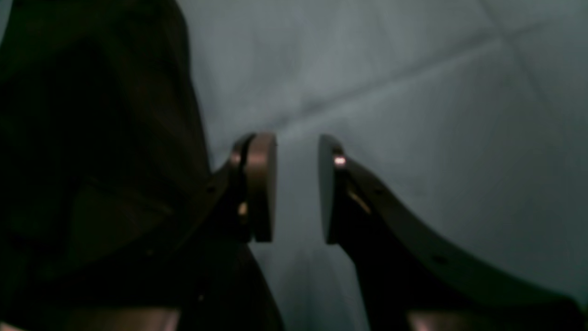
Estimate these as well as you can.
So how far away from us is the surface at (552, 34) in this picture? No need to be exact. about 18 cm
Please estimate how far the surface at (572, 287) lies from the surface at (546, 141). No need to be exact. about 9 cm
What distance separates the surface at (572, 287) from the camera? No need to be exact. about 14 cm
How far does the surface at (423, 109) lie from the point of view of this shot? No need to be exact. about 18 cm
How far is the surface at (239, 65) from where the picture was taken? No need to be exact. about 21 cm
